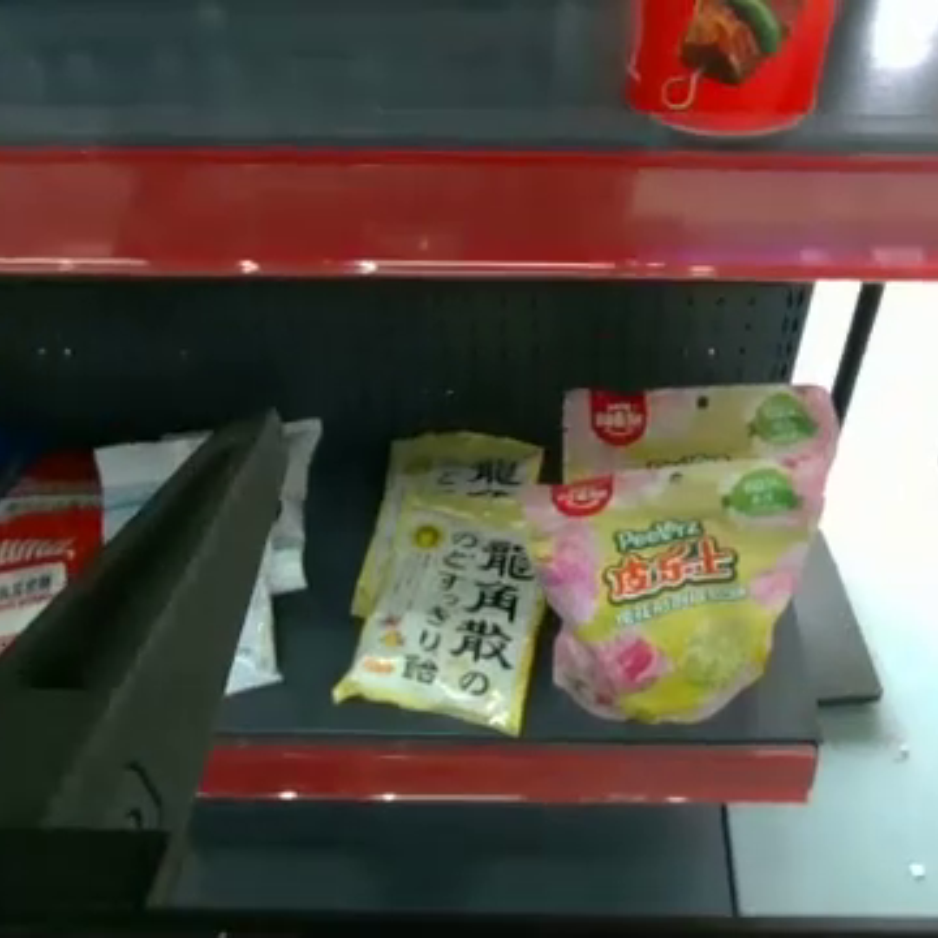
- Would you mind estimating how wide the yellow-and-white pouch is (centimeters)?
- That'd be about 11.8 centimeters.
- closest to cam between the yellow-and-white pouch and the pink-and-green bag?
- That's the pink-and-green bag.
